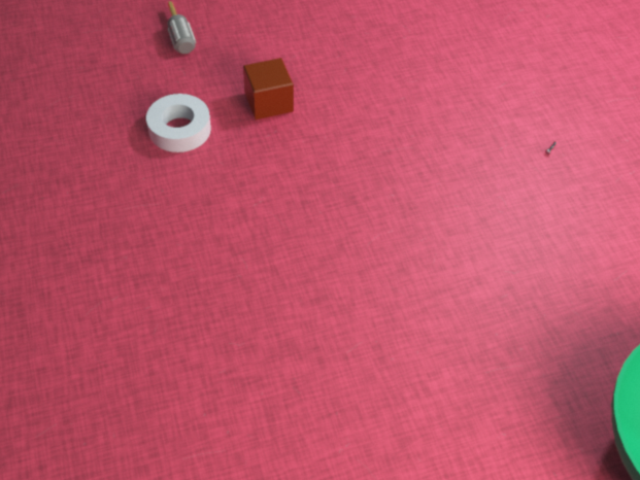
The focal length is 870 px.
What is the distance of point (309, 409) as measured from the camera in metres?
0.703

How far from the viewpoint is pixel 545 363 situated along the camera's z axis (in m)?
0.733

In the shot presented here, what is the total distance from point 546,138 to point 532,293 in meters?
0.192

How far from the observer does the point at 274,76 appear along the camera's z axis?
869 mm

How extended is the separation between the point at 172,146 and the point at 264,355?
24.6 centimetres

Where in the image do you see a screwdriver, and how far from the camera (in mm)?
[180, 32], 931 mm

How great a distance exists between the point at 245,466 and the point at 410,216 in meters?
0.284

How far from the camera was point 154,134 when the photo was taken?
0.853m

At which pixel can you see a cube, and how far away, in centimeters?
[268,89], 86.0 centimeters

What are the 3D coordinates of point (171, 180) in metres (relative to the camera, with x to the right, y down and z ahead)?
(-0.142, -0.057, 0.840)

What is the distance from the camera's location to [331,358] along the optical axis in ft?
2.396

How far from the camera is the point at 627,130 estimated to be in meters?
0.896

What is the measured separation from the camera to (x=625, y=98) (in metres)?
0.923

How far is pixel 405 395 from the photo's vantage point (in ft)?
2.338

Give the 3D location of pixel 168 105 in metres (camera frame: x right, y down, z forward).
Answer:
(-0.151, -0.134, 0.872)
